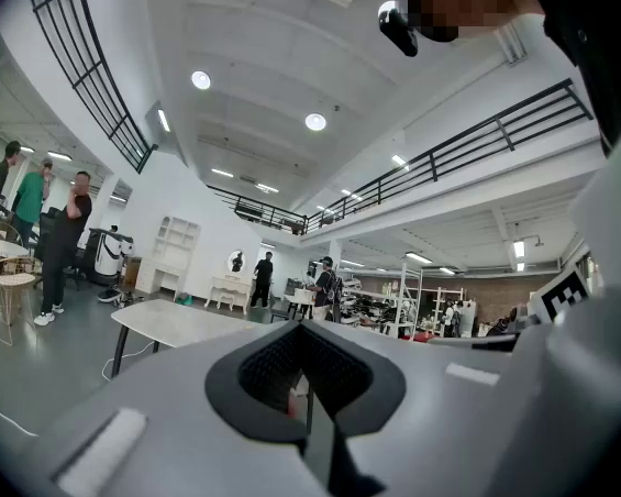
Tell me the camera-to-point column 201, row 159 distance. 6.33 m.
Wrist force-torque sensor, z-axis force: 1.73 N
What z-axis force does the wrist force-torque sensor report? The wrist force-torque sensor reports a z-axis force of 1.73 N.
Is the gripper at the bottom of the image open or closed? The gripper appears to be closed, with its jaw tips meeting.
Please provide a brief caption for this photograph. Gripper view of a spacious two-level workshop
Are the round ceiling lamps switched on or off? Switched on
